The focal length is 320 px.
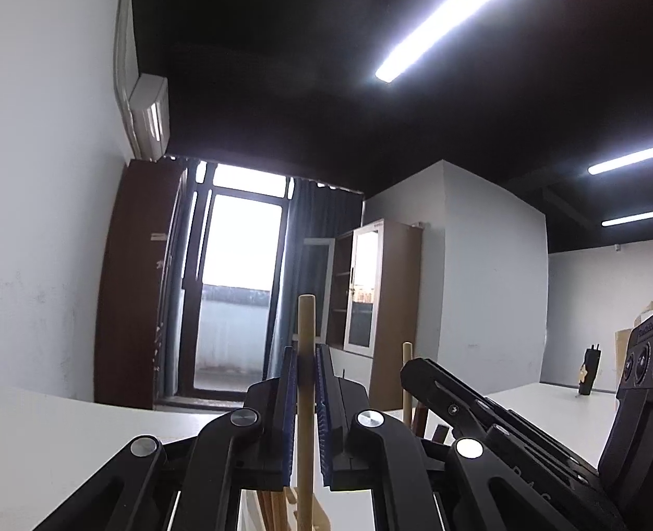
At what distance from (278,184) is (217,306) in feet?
4.63

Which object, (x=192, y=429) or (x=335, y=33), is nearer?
(x=192, y=429)

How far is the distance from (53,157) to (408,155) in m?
2.79

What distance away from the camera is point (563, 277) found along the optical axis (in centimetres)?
363.9

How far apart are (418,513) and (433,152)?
3.08 m

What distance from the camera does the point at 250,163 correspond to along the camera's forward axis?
2970mm

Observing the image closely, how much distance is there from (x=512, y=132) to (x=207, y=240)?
119.74 inches

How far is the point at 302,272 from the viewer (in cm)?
306.6

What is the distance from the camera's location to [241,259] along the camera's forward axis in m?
3.09

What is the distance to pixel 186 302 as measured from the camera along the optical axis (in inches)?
110.34

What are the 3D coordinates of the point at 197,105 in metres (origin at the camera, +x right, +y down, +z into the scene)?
(-1.041, -1.346, 2.267)

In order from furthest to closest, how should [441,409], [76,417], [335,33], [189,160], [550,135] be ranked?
1. [189,160]
2. [550,135]
3. [335,33]
4. [76,417]
5. [441,409]

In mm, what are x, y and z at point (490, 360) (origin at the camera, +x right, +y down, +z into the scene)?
(1337, 747, 2259)

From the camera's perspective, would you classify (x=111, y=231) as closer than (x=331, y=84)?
Yes

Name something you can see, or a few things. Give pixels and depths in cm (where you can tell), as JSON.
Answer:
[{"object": "pale wooden chopstick", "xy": [305, 457], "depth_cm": 9.9}, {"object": "balcony door", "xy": [237, 290], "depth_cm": 305.4}, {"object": "dark cabinet", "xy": [133, 290], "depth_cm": 174.3}, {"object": "white table", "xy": [13, 457]}]

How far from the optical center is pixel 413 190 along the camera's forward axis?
2626mm

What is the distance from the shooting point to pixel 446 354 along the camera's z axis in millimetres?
2103

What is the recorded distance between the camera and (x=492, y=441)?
4.92 inches
